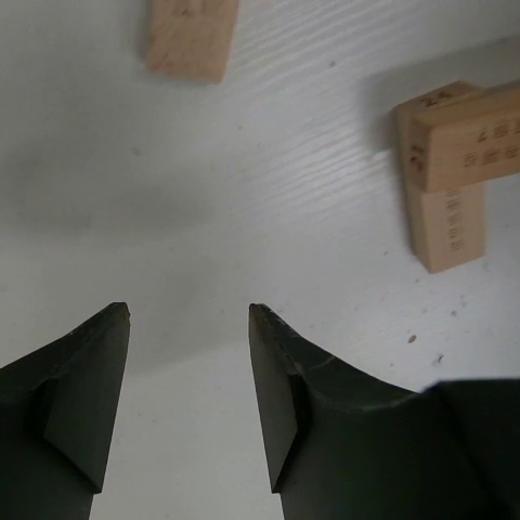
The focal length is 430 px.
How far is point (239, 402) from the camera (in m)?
0.246
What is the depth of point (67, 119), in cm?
15.0
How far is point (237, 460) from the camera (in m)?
0.281
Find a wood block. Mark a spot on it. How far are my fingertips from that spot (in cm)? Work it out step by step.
Where the fingertips would meet: at (185, 312), depth ≈ 14.9 cm
Wood block: at (191, 37), depth ≈ 12.6 cm
Forward = object depth - fingertip depth = 12.6 - 14.9 = -2.3 cm
Right of the fingertips ≈ 0.3 cm
Down from the fingertips ≈ -8.5 cm
Total distance = √(forward² + right² + down²) = √((-2.3)² + 0.3² + (-8.5)²) = 8.8 cm
